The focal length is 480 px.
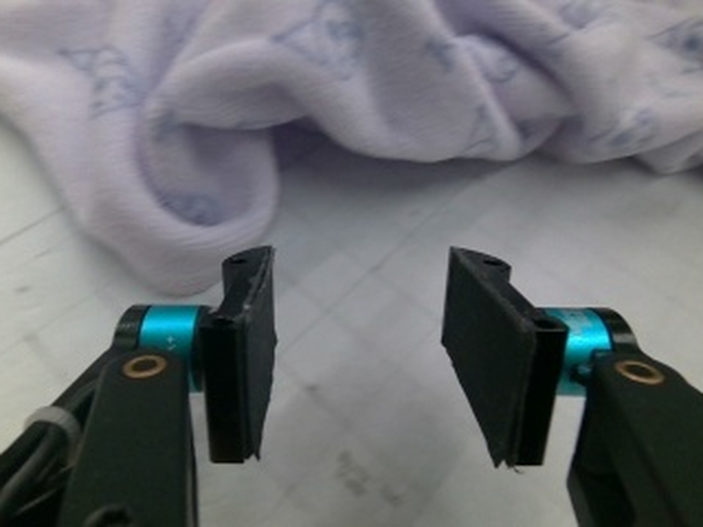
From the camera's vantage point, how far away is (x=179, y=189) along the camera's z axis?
12.9 cm

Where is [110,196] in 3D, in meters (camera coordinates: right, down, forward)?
(-0.063, -0.017, 0.119)

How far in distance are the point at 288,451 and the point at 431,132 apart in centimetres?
9.8

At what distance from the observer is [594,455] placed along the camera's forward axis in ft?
0.234

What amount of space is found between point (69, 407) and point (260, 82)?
0.092 m

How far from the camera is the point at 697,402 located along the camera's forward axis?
64 millimetres

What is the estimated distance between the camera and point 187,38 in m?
0.137

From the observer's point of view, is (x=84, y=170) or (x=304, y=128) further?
(x=304, y=128)

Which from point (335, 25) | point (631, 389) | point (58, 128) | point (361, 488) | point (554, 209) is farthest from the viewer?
point (554, 209)

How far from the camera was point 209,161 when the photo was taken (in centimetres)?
13.4

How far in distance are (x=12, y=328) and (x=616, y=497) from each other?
13.1cm

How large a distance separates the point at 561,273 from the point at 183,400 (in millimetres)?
128

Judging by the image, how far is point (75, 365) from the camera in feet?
0.363

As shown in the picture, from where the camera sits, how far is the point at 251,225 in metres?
0.135

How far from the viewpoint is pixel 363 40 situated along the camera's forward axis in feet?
0.434

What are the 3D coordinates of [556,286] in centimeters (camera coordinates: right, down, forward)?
(6.2, 0.7, 15.0)

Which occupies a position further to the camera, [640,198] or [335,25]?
[640,198]

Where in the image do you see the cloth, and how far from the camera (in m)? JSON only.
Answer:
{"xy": [286, 88], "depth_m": 0.127}
